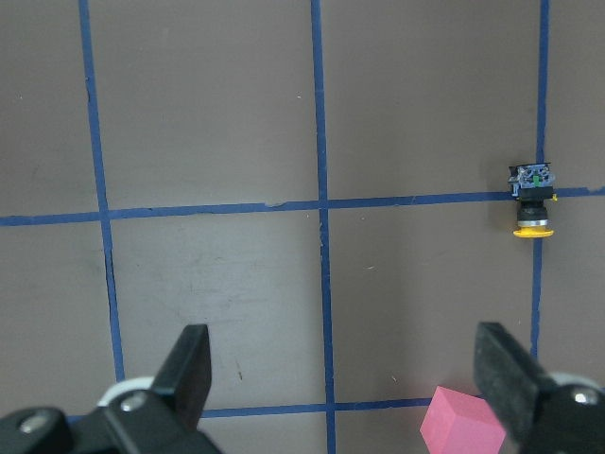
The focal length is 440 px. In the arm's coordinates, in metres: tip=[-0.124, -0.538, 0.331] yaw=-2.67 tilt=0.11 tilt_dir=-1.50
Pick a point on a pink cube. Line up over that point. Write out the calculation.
Pink cube: pixel (460, 425)
Spot straight below the gripper: (315, 228)
Error right in the picture ≈ 0.145 m
Error up in the picture ≈ -0.198 m
Picture right, in the arm's axes = (cos(yaw), sin(yaw)) = (cos(-2.67), sin(-2.67)) = (-0.891, -0.454)
Picture up, in the arm's axes = (-sin(yaw), cos(yaw)) = (0.454, -0.891)
Move = error right * picture right + error up * picture up = 0.145 * (-0.891, -0.454) + (-0.198) * (0.454, -0.891) = (-0.219, 0.111) m
New position = tip + move = (-0.124, -0.538) + (-0.219, 0.111) = (-0.343, -0.427) m
Distance to move = sqrt((-0.219)^2 + 0.111^2) = 0.246 m
Already lined up (within 0.02 m)? 0.246 >= 0.02, so no
